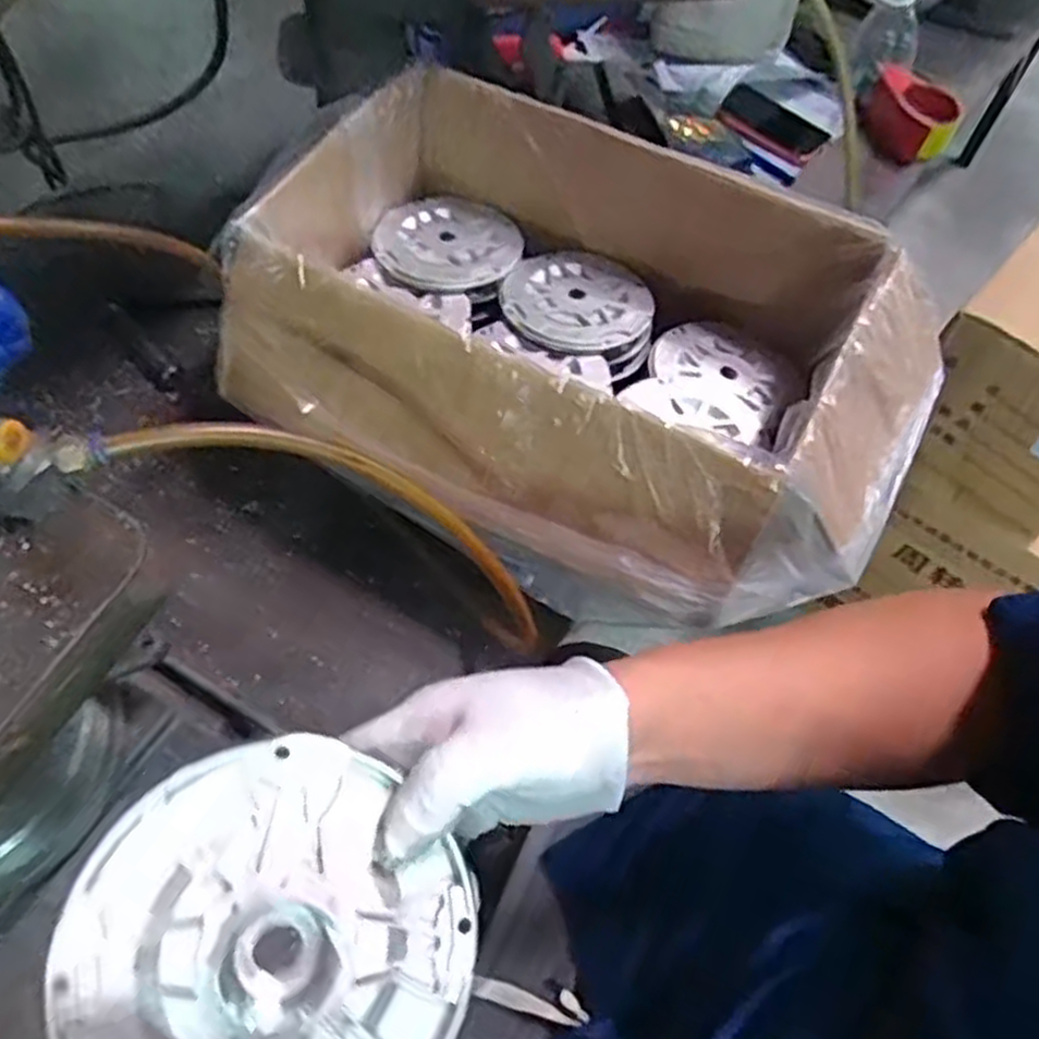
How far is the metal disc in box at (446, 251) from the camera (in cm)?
75.8
